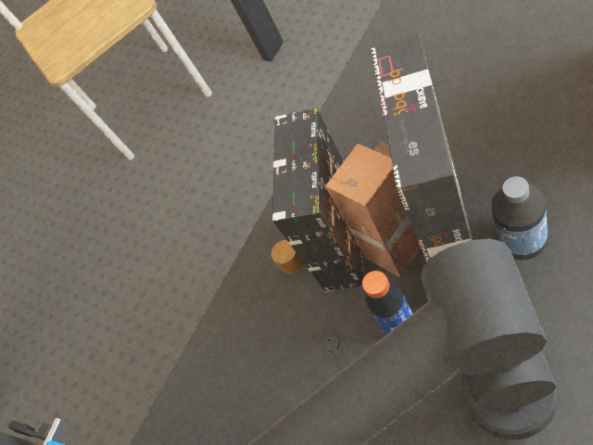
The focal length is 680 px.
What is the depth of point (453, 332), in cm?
57.7
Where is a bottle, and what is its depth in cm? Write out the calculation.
Location: (521, 218)
Endpoints: (494, 220), (546, 216)
Size in pixels = √((546 − 494)² + (220 − 216)²) = 52 px
Physical size ≈ 6.2 cm
Distance from the camera = focal length × physical size / size in pixels = 680 × 6.2 / 52 = 81.1 cm
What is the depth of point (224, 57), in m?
2.69
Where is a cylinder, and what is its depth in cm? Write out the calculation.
Location: (286, 258)
Endpoints: (275, 244), (296, 271)
Size in pixels = √((296 − 275)² + (271 − 244)²) = 34 px
Physical size ≈ 5.1 cm
Distance from the camera = focal length × physical size / size in pixels = 680 × 5.1 / 34 = 102.0 cm
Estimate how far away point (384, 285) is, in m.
0.81
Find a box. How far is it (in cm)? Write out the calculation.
Location: (419, 146)
Endpoints: (391, 156), (446, 141)
Size in pixels = √((446 − 391)² + (156 − 141)²) = 57 px
Physical size ≈ 5.7 cm
Distance from the camera = focal length × physical size / size in pixels = 680 × 5.7 / 57 = 68.0 cm
